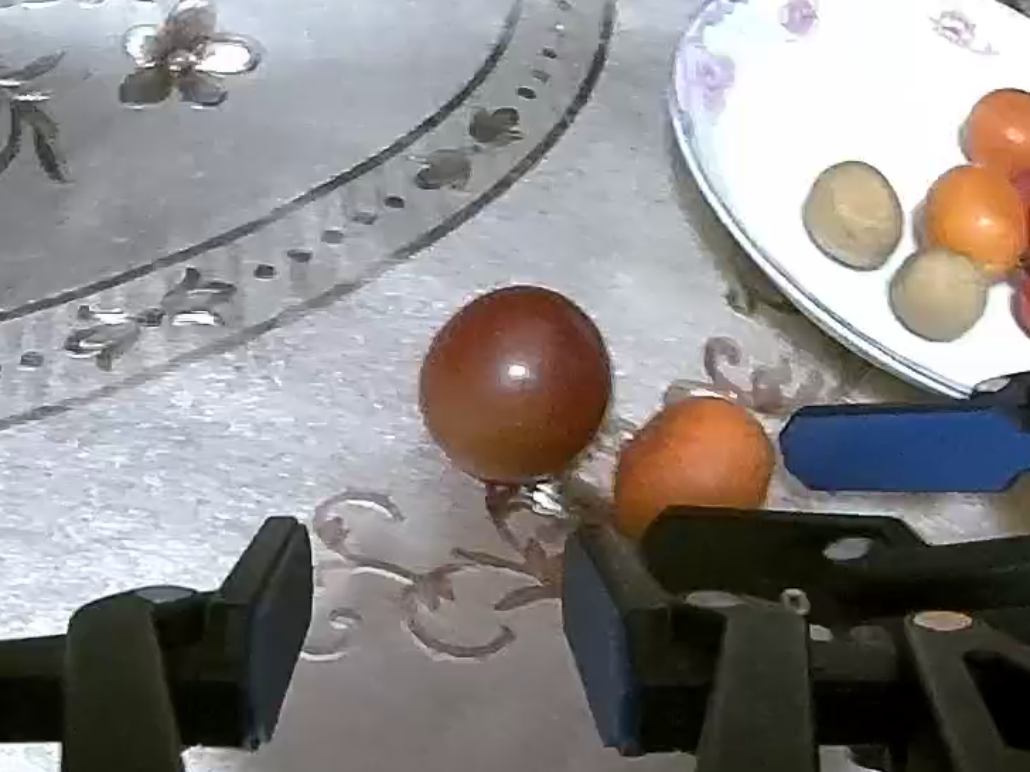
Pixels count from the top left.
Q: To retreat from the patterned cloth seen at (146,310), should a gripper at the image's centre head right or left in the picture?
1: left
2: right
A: 2
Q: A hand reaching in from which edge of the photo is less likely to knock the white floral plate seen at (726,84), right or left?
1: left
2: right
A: 1
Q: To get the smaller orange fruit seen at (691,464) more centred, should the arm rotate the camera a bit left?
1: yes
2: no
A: 2
